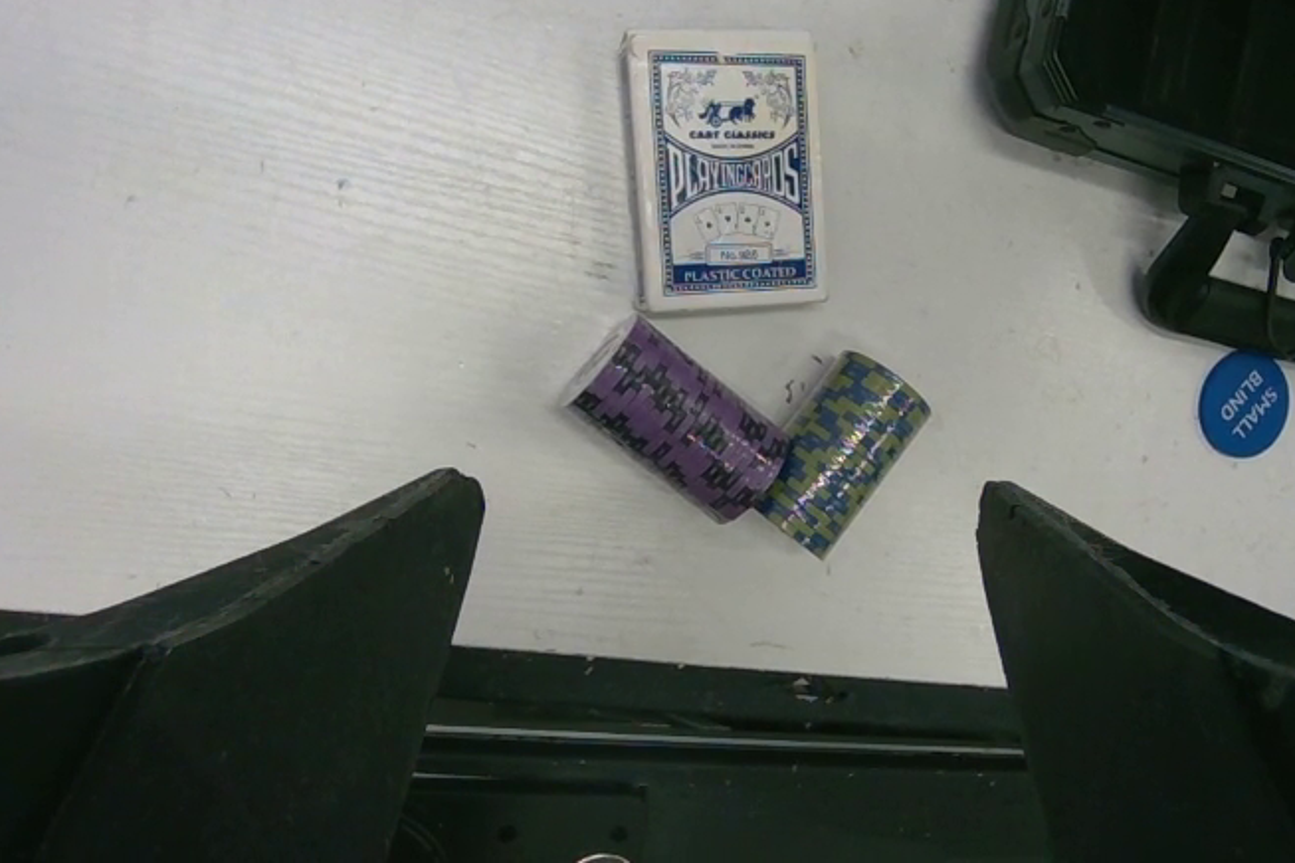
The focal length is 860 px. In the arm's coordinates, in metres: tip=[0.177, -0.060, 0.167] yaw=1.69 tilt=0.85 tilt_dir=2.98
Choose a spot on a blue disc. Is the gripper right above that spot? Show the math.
Blue disc: at (1244, 388)
Spot straight below the gripper: (618, 422)
Gap right in the picture ≈ 0.287 m
Gap up in the picture ≈ 0.004 m
Picture right, in the arm's axes = (cos(yaw), sin(yaw)) = (cos(1.69), sin(1.69)) = (-0.119, 0.993)
Picture up, in the arm's axes = (-sin(yaw), cos(yaw)) = (-0.993, -0.119)
Move = gap right × picture right + gap up × picture up = 0.287 × (-0.119, 0.993) + 0.004 × (-0.993, -0.119) = (-0.038, 0.285) m
New position = tip + move = (0.177, -0.060) + (-0.038, 0.285) = (0.139, 0.225) m
Length of the move = √((-0.038)² + 0.285²) = 0.288 m
Lined up (within 0.02 m)? 0.288 ≥ 0.02, so no
